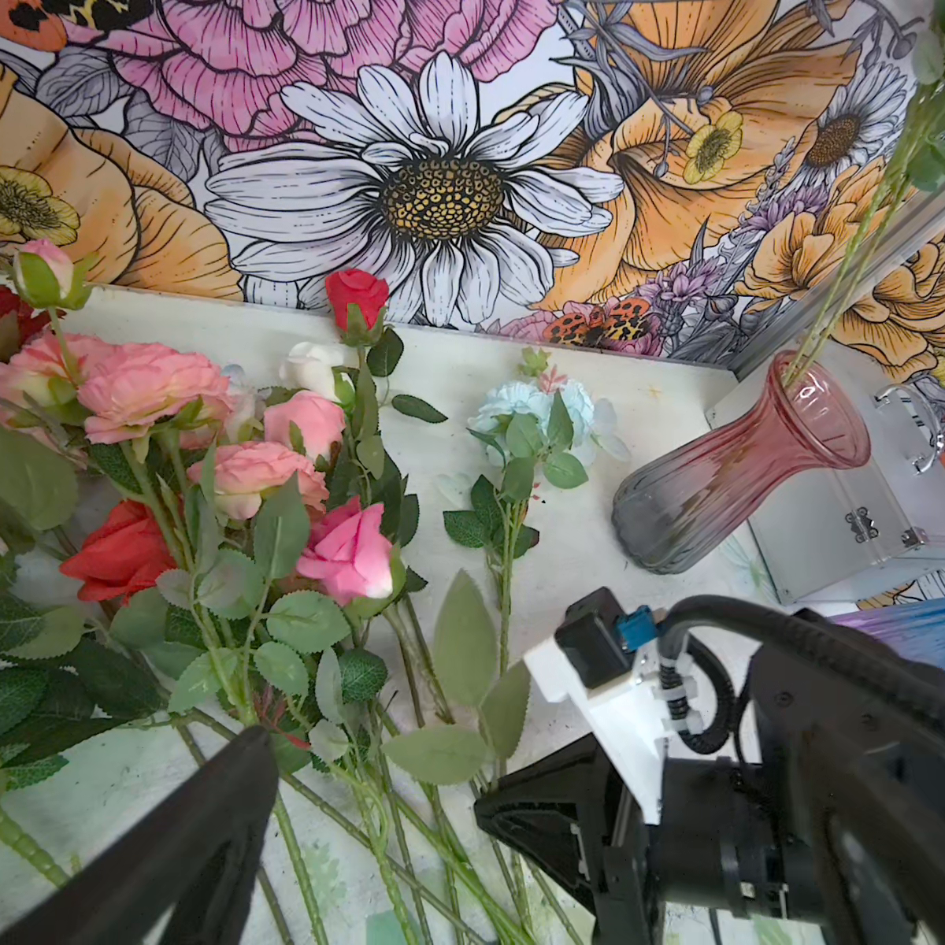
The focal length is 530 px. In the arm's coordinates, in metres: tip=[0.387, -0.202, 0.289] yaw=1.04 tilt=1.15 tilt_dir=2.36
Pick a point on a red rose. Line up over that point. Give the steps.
Red rose: at (120, 559)
Going straight down, the gripper lands at: (301, 826)
Gap right in the picture ≈ -0.124 m
Gap up in the picture ≈ 0.111 m
Picture right, in the arm's axes = (cos(yaw), sin(yaw)) = (cos(1.04), sin(1.04)) = (0.506, 0.862)
Picture up, in the arm's axes = (-sin(yaw), cos(yaw)) = (-0.862, 0.506)
Move = gap right · picture right + gap up · picture up = -0.124 · (0.506, 0.862) + 0.111 · (-0.862, 0.506) = (-0.158, -0.051) m
New position = tip + move = (0.387, -0.202) + (-0.158, -0.051) = (0.229, -0.253) m
Length of the move = √((-0.158)² + (-0.051)²) = 0.166 m
Lined up already (within 0.02 m)? 0.166 ≥ 0.02, so no
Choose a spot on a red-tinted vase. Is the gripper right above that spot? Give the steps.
Red-tinted vase: at (682, 503)
Going straight down, the gripper lands at: (301, 826)
Gap right in the picture ≈ 0.255 m
Gap up in the picture ≈ 0.226 m
Picture right, in the arm's axes = (cos(yaw), sin(yaw)) = (cos(1.04), sin(1.04)) = (0.506, 0.862)
Picture up, in the arm's axes = (-sin(yaw), cos(yaw)) = (-0.862, 0.506)
Move = gap right · picture right + gap up · picture up = 0.255 · (0.506, 0.862) + 0.226 · (-0.862, 0.506) = (-0.066, 0.334) m
New position = tip + move = (0.387, -0.202) + (-0.066, 0.334) = (0.321, 0.132) m
Length of the move = √((-0.066)² + 0.334²) = 0.340 m
Lined up (within 0.02 m)? 0.340 ≥ 0.02, so no
